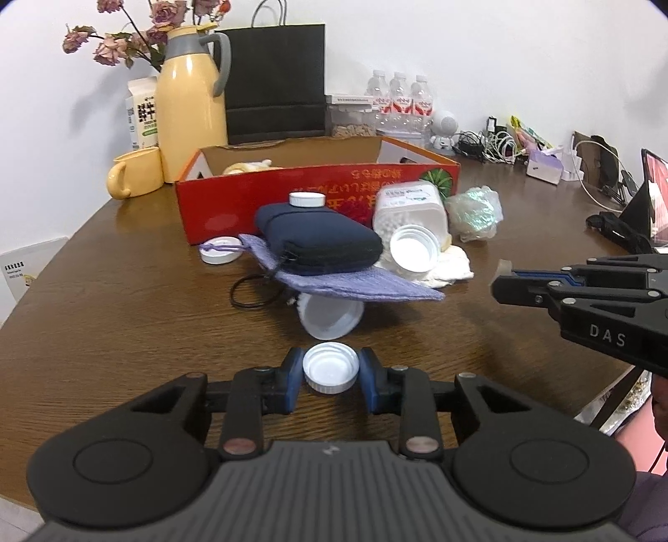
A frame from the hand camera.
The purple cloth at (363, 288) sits 16.1 centimeters from the camera.
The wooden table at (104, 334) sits 19.4 centimeters from the camera.
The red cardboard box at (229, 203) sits 29.2 centimeters from the camera.
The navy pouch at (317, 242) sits 18.7 centimeters from the camera.
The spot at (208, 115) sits 48.0 centimeters from the camera.
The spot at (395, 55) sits 68.3 centimeters from the camera.
